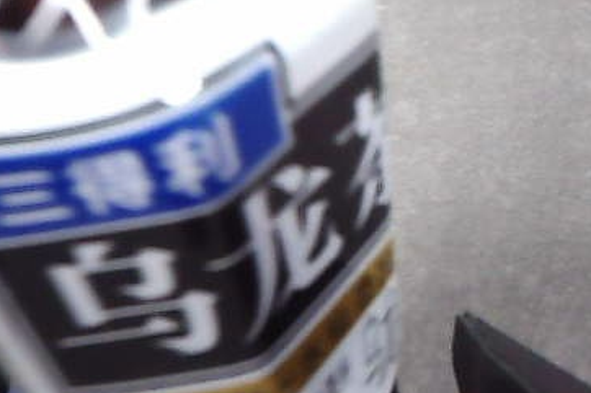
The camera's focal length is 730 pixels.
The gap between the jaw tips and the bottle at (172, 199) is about 0.073 m.
